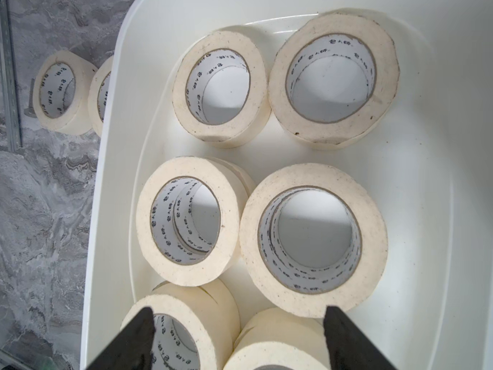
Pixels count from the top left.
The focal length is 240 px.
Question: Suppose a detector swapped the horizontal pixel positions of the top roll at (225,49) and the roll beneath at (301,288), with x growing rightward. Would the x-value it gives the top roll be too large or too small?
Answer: too large

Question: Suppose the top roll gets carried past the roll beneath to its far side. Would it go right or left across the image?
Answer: right

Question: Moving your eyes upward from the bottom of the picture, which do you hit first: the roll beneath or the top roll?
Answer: the roll beneath

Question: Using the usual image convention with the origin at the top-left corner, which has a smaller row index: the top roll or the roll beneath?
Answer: the top roll

